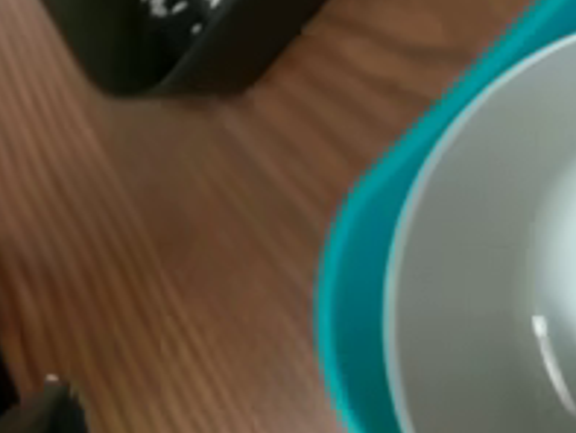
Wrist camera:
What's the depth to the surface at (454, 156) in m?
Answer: ~0.202m
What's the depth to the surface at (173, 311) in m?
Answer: ~0.312m
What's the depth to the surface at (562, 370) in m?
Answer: ~0.227m
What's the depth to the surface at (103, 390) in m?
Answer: ~0.328m
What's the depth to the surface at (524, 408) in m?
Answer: ~0.220m
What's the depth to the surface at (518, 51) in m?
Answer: ~0.227m
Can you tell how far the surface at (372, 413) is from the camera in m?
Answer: ~0.250m
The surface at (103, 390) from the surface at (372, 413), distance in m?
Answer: ~0.114m
